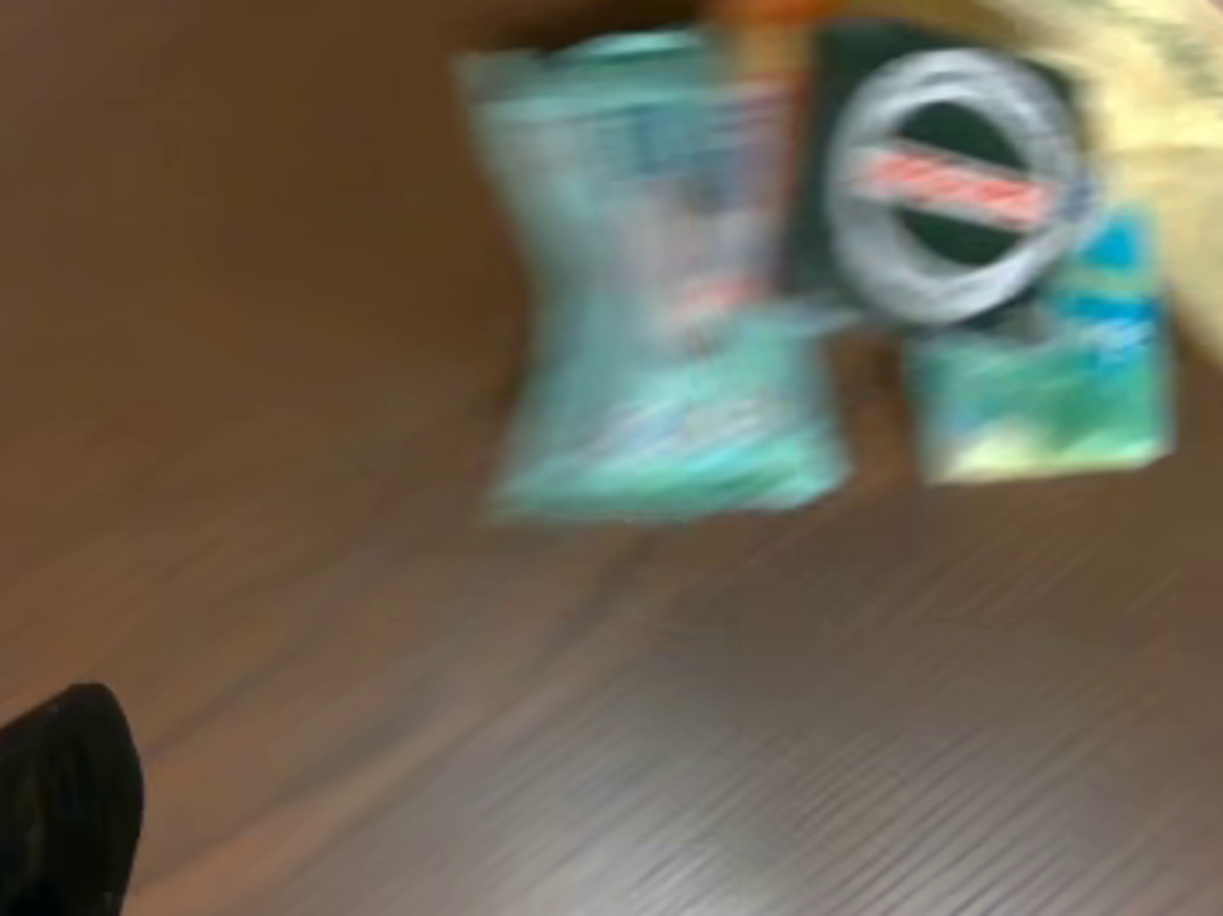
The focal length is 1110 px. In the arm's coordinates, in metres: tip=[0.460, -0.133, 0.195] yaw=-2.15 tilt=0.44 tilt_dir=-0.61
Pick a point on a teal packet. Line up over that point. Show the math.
Teal packet: at (674, 425)
Where the gripper would land: (672, 501)
Offset right in the picture: about 0.001 m
Offset up in the picture: about 0.019 m
Picture right, in the arm's axes = (cos(yaw), sin(yaw)) = (cos(-2.15), sin(-2.15)) = (-0.547, -0.837)
Picture up, in the arm's axes = (-sin(yaw), cos(yaw)) = (0.837, -0.547)
Move = offset right * picture right + offset up * picture up = 0.001 * (-0.547, -0.837) + 0.019 * (0.837, -0.547) = (0.015, -0.011) m
Goal = tip + move = (0.460, -0.133) + (0.015, -0.011) = (0.475, -0.144) m
Distance to move = sqrt(0.015^2 + (-0.011)^2) = 0.019 m
Already lined up (within 0.02 m)? 0.019 < 0.02, so yes
